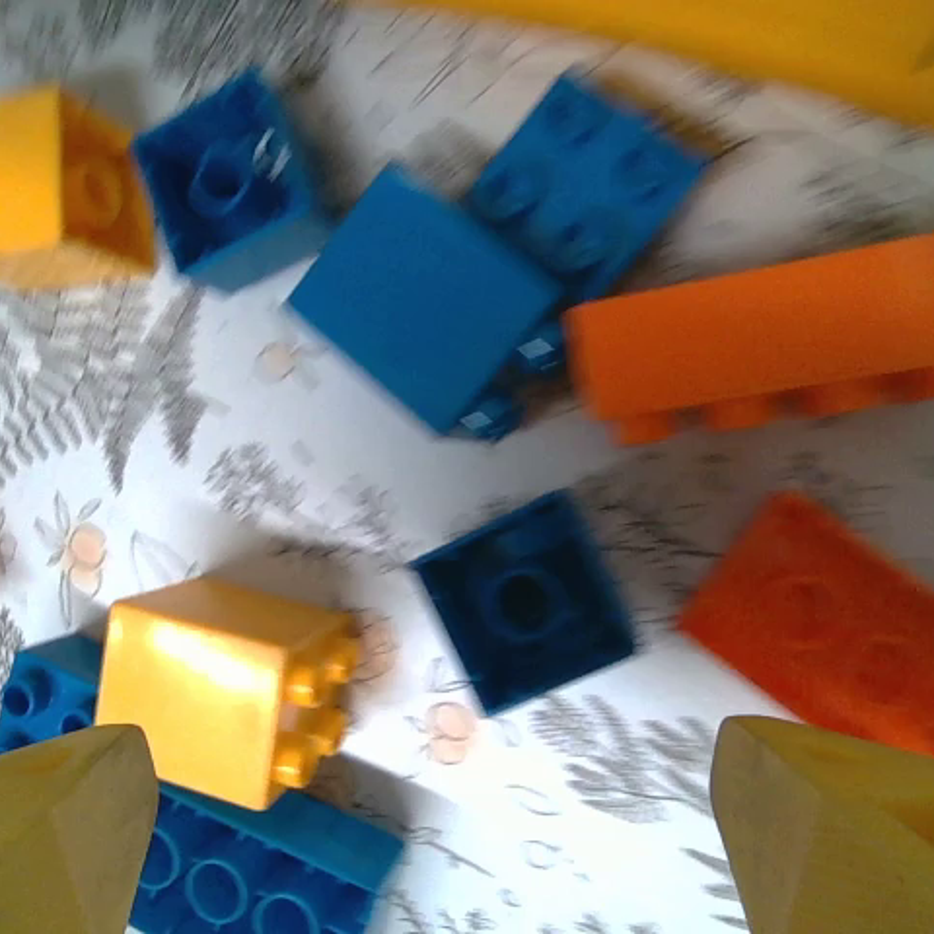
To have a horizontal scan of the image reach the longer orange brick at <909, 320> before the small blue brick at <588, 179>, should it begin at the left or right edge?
right
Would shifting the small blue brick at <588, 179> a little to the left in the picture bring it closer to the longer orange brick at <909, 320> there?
no
